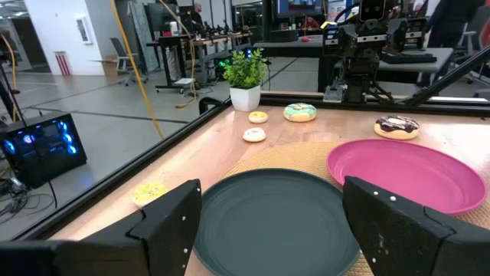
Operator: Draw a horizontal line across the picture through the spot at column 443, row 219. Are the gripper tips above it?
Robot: Yes
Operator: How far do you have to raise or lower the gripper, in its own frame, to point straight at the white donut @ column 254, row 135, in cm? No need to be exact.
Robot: Down 12 centimetres
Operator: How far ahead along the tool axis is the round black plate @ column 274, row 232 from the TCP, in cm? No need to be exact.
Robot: Approx. 14 centimetres
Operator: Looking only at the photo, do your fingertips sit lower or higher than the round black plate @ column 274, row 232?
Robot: Higher
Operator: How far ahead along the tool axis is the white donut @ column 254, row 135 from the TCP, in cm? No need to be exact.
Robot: Approx. 41 centimetres
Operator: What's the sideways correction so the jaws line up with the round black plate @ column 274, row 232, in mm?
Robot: Right 21 millimetres
